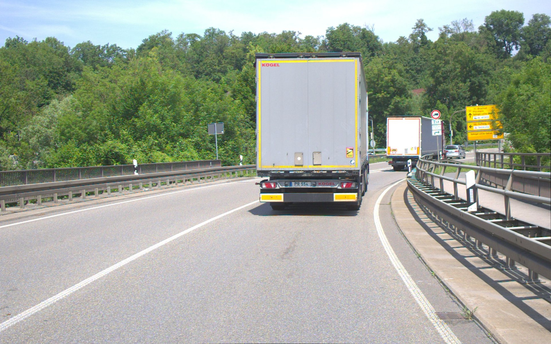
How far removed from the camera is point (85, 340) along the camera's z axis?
8.15 metres

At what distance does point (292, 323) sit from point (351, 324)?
0.54 m

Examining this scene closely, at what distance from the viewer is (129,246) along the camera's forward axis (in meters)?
16.1

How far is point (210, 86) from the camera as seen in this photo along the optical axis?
61.1 meters

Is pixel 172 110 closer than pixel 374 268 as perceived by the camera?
No

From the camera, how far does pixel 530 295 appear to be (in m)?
10.1

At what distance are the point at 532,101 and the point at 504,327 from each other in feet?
155

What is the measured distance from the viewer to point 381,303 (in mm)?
10309

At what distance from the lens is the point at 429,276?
1242 cm

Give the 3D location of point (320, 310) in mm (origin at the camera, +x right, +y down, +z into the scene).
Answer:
(463, 1395, 9737)

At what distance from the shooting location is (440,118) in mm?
62454

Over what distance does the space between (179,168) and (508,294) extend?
35.5 meters

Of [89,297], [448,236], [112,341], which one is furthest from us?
[448,236]

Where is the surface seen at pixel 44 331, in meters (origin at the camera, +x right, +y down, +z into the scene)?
(-1.99, 1.40, 8.51)

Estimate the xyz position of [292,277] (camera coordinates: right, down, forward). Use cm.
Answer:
(24, 137, 1248)

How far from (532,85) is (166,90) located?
20.7 m

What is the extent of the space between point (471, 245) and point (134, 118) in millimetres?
43605

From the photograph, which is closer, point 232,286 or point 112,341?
point 112,341

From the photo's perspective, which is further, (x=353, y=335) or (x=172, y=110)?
(x=172, y=110)

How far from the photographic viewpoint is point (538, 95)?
56.2 metres

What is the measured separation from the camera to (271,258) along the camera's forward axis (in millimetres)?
14498

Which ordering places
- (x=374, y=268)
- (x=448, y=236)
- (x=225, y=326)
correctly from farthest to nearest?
(x=448, y=236), (x=374, y=268), (x=225, y=326)

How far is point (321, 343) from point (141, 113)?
2016 inches
